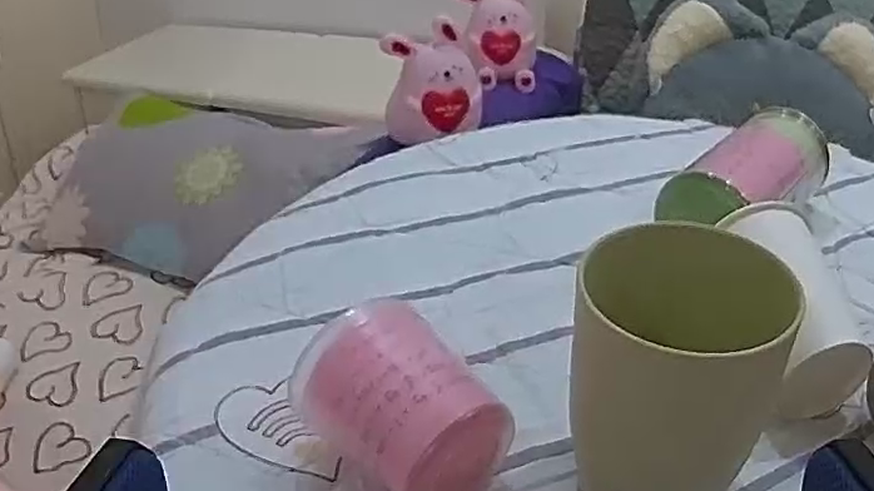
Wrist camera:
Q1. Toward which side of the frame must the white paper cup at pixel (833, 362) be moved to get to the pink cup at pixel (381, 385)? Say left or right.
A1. left

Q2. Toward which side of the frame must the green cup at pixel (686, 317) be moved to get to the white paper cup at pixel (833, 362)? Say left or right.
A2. right

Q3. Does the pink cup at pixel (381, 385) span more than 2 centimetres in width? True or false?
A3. true

